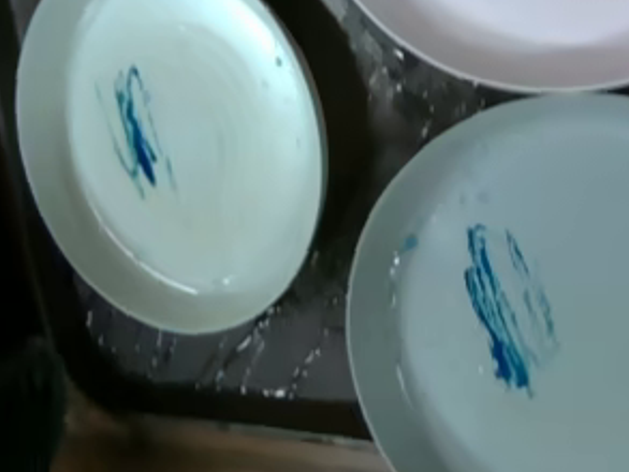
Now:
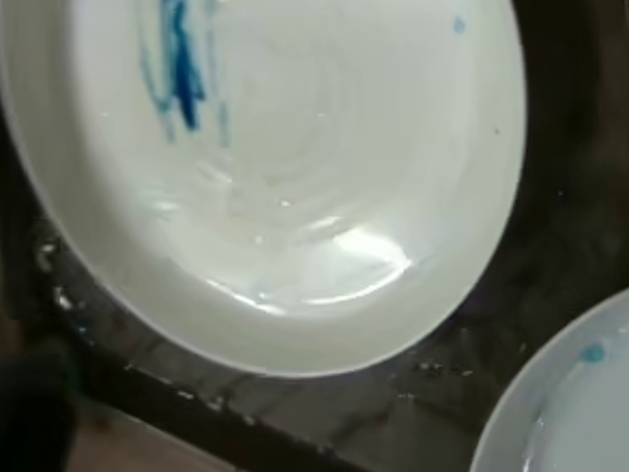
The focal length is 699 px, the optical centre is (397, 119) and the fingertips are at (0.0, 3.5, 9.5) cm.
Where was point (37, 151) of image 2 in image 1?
[62, 231]
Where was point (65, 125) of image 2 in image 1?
[77, 206]
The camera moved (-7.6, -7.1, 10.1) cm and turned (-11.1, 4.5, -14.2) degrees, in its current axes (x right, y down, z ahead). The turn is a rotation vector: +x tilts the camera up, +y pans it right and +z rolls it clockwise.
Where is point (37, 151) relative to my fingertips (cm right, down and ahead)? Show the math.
Same point in image 1: (62, 231)
Lens distortion: small
Without the rotation = (62, 231) rotated by (11.1, -4.5, 14.2) degrees = (-9, 2)
Parallax in y = 2 − 151 = -149 px
Pixels from centre = 2 − 119 = -117 px
Depth = (focal length × move down − pixels from centre × move ahead) / parallax = (699 × (-7.1) − (-117) × 10.1) / (-149) = (-4962.9 − (-1181.7)) / (-149) = -3781.2 / (-149) = 25.4 cm
Right of the camera = (x − centre x) × depth / focal length = (37 − 397) × 25.4 / 699 = -13.1 cm
Down from the camera = (y − centre y) × depth / focal length = (151 − 119) × 25.4 / 699 = 1.2 cm
Offset = (right, down, depth) − fingertips = (-13.1, 1.2, 25.4) − (0.0, 3.5, 9.5) = (-13.1, -2.3, 15.9) cm
Would the fingertips close on that exact spot? no
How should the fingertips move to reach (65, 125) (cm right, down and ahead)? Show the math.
Same point in image 1: (77, 206)
Lens distortion: small
Without the rotation = (77, 206) rotated by (11.1, -4.5, 14.2) degrees = (11, -20)
Parallax in y = -20 − 125 = -145 px
Pixels from centre = -20 − 119 = -139 px
Depth = (focal length × move down − pixels from centre × move ahead) / parallax = (699 × (-7.1) − (-139) × 10.1) / (-145) = (-4962.9 − (-1403.9)) / (-145) = -3559 / (-145) = 24.5 cm
Right of the camera = (x − centre x) × depth / focal length = (65 − 397) × 24.5 / 699 = -11.6 cm
Down from the camera = (y − centre y) × depth / focal length = (125 − 119) × 24.5 / 699 = 0.2 cm
Offset = (right, down, depth) − fingertips = (-11.6, 0.2, 24.5) − (0.0, 3.5, 9.5) = (-11.6, -3.3, 15.0) cm
Would the fingertips close on that exact spot? no
